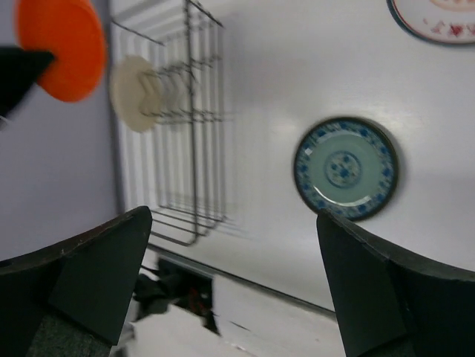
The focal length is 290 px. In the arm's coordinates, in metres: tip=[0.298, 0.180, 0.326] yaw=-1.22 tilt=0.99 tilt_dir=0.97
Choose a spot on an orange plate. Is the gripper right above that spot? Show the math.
Orange plate: at (64, 27)
Where the gripper would land: (394, 170)
Offset right in the picture ≈ -0.295 m
Offset up in the picture ≈ 0.169 m
Picture right, in the arm's axes = (cos(yaw), sin(yaw)) = (cos(-1.22), sin(-1.22)) = (0.344, -0.939)
Picture up, in the arm's axes = (-sin(yaw), cos(yaw)) = (0.939, 0.344)
Move = offset right × picture right + offset up × picture up = -0.295 × (0.344, -0.939) + 0.169 × (0.939, 0.344) = (0.057, 0.335) m
Goal = tip + move = (0.298, 0.180) + (0.057, 0.335) = (0.355, 0.515) m
Length of the move = √(0.057² + 0.335²) = 0.340 m
Lined up (within 0.02 m)? 0.340 ≥ 0.02, so no
